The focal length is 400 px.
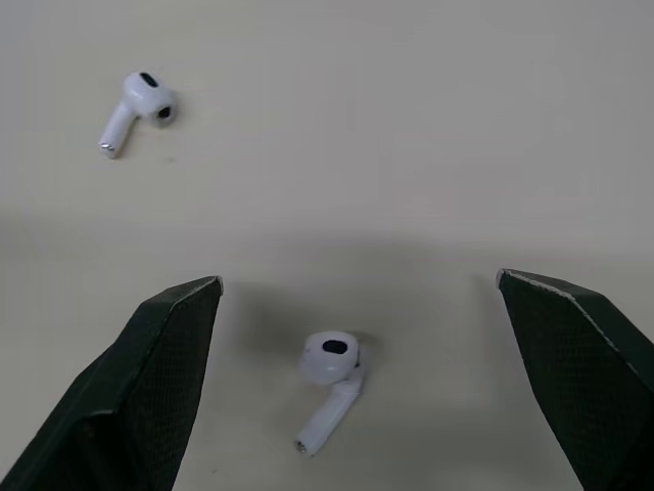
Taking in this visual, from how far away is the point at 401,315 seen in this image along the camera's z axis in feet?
0.374

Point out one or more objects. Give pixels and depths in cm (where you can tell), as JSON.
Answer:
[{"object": "earbud", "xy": [329, 364], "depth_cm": 10.4}, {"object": "table", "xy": [460, 122]}]

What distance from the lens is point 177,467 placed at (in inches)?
2.87

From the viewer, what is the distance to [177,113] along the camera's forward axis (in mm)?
136

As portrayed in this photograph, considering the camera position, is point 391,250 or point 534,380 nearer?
point 534,380

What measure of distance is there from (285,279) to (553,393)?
0.233 feet

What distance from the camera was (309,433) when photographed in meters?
0.103

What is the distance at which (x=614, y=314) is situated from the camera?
69 mm

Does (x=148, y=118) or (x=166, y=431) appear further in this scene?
(x=148, y=118)

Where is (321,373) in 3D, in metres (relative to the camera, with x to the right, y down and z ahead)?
(-0.002, 0.033, 0.104)

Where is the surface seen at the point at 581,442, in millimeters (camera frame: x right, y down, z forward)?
(44, 34, 69)

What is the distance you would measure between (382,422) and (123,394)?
0.069m

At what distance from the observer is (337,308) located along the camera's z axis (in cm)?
11.4

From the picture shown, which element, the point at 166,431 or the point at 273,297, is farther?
the point at 273,297

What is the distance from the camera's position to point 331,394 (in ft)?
0.352

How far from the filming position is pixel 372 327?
113 mm

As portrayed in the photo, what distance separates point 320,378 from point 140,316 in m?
0.051
